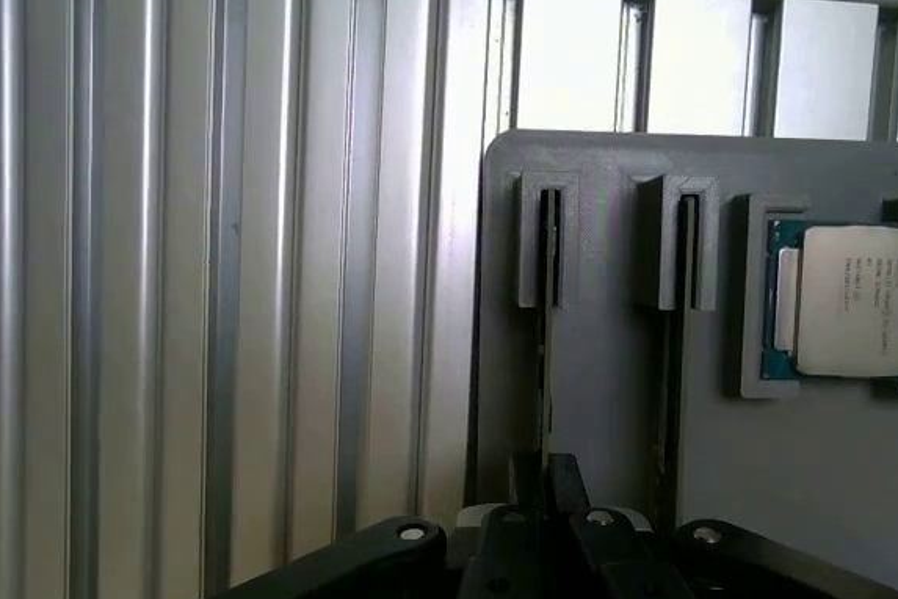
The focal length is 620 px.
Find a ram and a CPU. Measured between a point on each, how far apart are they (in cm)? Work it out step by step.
Ram: pixel (544, 358), depth: about 17.5 cm
CPU: pixel (862, 298), depth: about 16.9 cm
Difference in the image plane: about 8.9 cm
Depth difference = 17.5 - 16.9 = 0.6 cm
Distance = sqrt(difference in the image plane^2 + depth difference^2) = sqrt(8.9^2 + 0.6^2) = 8.9 cm
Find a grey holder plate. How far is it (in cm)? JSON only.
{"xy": [807, 493], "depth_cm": 18.5}
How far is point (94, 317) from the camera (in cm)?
18.2
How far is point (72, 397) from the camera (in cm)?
18.3
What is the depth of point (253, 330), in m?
0.183
